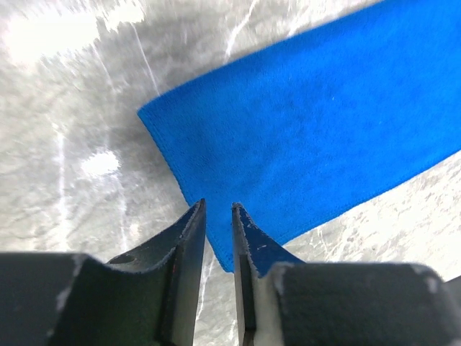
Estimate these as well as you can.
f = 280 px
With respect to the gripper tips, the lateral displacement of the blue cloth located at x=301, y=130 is 2.2 in right.
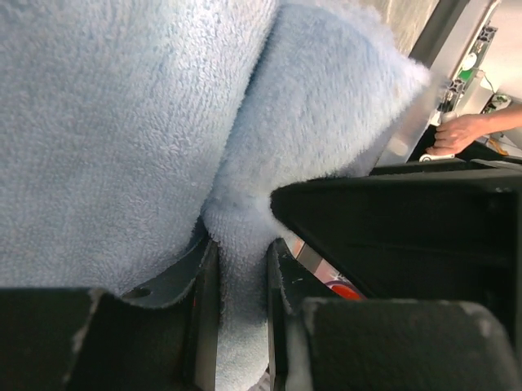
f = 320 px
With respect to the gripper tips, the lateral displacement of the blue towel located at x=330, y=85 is 1.2 in right.
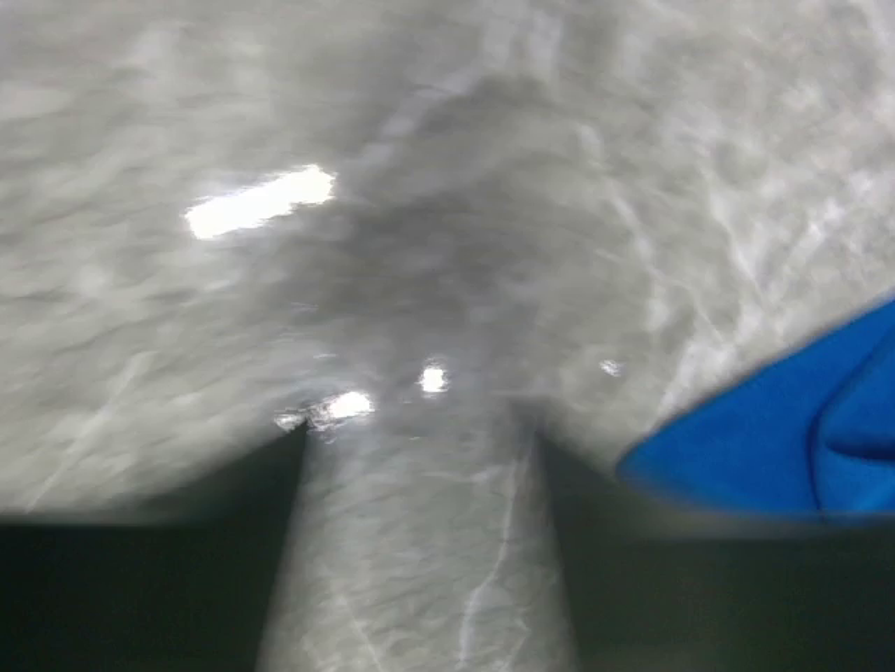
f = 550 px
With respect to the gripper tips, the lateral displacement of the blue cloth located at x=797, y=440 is 6.4 in right.
